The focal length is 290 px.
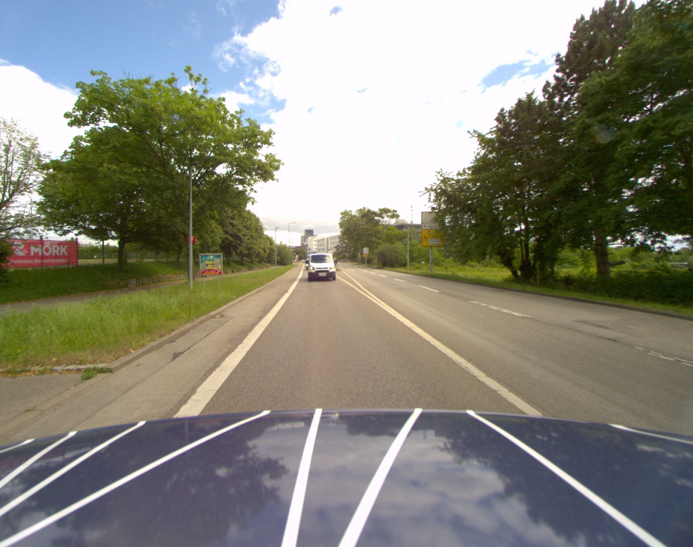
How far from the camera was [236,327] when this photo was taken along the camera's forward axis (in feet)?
24.1

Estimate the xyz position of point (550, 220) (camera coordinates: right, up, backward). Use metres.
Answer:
(11.55, 3.09, -17.96)

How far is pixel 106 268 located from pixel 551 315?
25.2m

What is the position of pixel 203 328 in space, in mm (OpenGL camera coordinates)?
(-3579, -1367, -7073)

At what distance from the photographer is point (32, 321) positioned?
19.9 ft

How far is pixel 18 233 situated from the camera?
37.5 feet

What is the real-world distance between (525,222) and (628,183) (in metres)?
8.26

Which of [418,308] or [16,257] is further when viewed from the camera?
[16,257]

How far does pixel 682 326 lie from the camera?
26.5ft

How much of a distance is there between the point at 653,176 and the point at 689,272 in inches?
227

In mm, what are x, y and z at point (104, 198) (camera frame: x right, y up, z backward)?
(-12734, 3924, -14156)

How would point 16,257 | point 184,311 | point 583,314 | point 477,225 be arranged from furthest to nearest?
point 477,225 > point 16,257 > point 583,314 > point 184,311

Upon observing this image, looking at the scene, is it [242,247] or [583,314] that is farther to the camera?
[242,247]

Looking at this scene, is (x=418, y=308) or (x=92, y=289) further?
(x=92, y=289)

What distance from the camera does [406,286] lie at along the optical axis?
1765 centimetres

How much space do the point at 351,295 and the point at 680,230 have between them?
45.7 feet

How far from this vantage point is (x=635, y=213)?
42.1 ft

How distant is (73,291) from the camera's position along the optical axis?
573 inches

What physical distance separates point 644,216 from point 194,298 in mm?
16717

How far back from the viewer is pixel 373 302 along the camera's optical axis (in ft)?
35.8

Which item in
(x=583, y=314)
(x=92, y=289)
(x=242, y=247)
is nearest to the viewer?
(x=583, y=314)

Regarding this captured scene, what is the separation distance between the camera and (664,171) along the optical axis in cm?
1097

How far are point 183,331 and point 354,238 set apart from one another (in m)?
67.7
